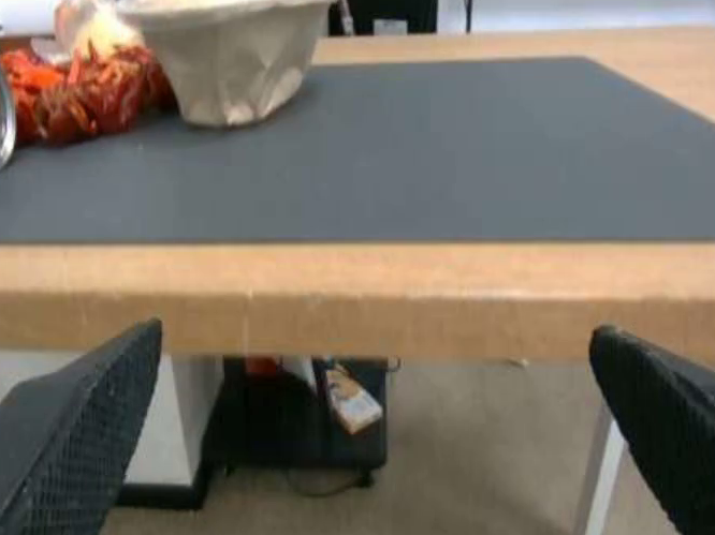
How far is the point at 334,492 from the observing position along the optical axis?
116.4cm

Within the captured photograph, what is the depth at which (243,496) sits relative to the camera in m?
1.146

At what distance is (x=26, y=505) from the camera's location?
6.7cm

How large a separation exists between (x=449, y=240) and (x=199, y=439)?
1063 millimetres

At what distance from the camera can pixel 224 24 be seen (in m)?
0.320

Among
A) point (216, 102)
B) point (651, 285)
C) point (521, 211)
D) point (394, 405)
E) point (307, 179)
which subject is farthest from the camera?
point (394, 405)

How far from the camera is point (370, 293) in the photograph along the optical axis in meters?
0.192

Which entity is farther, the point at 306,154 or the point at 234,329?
the point at 306,154

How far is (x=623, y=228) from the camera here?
229 millimetres

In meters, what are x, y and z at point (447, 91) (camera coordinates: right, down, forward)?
(0.078, -0.115, 0.475)

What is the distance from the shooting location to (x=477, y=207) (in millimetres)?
254

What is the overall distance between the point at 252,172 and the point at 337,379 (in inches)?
40.11

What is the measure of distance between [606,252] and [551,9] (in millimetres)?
2904

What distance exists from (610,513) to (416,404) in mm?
491

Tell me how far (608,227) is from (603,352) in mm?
127

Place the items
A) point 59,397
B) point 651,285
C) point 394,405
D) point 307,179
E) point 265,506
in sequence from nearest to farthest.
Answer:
point 59,397 → point 651,285 → point 307,179 → point 265,506 → point 394,405

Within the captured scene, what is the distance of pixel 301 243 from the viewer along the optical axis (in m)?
0.228

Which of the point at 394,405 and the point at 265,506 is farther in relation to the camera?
the point at 394,405

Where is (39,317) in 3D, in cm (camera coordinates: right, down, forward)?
(-12.7, 1.5, 20.2)

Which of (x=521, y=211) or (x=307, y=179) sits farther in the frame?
(x=307, y=179)

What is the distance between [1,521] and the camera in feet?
0.206

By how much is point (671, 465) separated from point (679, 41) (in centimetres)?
69.4

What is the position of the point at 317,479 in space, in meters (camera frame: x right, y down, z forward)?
(-0.094, 0.371, 1.192)
